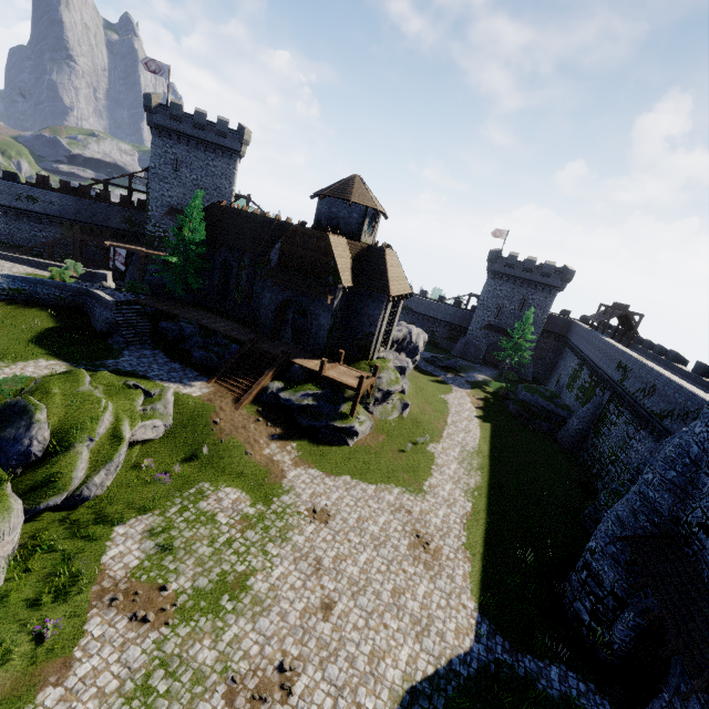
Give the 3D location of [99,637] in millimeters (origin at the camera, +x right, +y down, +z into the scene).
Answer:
(-7856, 8708, 10906)

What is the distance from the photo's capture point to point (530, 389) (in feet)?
134

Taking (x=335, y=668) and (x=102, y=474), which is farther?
(x=102, y=474)

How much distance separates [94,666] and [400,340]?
29393mm

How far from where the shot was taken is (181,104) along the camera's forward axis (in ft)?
135

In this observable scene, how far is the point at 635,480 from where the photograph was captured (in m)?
21.2

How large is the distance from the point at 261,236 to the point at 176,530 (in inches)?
950

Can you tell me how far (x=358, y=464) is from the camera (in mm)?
22594

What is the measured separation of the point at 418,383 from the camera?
124 ft

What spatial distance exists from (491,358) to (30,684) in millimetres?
59786

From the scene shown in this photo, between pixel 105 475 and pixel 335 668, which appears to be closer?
pixel 335 668

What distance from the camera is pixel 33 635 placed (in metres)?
10.4

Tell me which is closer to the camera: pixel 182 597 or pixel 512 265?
pixel 182 597

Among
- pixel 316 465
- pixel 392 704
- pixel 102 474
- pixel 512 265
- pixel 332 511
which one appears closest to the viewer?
pixel 392 704

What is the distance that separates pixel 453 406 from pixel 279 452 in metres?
20.8

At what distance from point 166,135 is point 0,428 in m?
41.0

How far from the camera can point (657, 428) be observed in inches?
867

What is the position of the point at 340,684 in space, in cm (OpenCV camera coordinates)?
(-44, 1057, 1137)

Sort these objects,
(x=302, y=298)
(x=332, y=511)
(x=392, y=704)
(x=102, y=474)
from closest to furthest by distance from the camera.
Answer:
(x=392, y=704) → (x=102, y=474) → (x=332, y=511) → (x=302, y=298)

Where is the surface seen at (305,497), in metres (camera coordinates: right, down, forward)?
(-2.60, 7.56, 18.67)

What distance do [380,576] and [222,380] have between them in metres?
15.7

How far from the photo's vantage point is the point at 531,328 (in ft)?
153

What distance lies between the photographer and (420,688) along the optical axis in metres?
12.0
